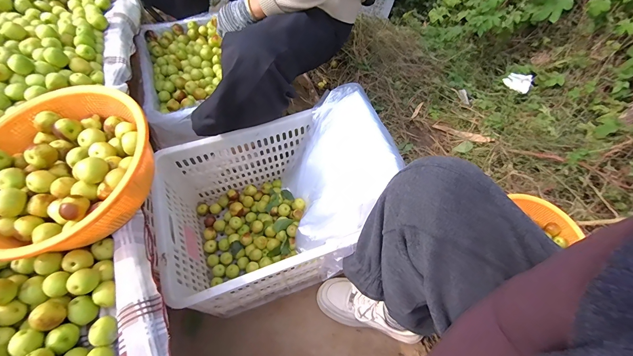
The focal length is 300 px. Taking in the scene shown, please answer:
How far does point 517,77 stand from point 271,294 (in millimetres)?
1194

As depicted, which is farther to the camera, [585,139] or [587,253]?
[585,139]

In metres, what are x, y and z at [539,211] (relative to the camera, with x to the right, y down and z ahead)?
(0.605, 0.092, 0.806)

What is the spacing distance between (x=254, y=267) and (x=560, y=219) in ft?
2.664

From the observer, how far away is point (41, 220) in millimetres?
413

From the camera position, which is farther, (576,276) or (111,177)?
(111,177)

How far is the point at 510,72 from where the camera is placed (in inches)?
45.63

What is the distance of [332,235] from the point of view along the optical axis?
71.6 cm

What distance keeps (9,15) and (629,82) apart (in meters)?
1.750

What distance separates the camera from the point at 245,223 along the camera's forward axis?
0.826m

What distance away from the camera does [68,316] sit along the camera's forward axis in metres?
0.386

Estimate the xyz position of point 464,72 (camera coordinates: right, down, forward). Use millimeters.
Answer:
(576, -413, 1155)

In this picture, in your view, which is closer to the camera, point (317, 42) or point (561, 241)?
point (317, 42)

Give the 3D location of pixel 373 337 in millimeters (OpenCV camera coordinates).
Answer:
(138, 386, 718)

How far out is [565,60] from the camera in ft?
3.677

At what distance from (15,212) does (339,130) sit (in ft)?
1.905

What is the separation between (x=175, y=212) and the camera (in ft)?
2.167

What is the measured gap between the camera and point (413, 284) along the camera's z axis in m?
0.449

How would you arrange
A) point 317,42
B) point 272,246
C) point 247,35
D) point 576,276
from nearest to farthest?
1. point 576,276
2. point 247,35
3. point 317,42
4. point 272,246

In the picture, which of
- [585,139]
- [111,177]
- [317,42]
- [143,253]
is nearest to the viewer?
[111,177]

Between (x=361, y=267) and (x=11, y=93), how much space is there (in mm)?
691

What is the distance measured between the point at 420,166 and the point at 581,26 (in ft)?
3.876

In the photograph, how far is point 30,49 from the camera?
22.30 inches
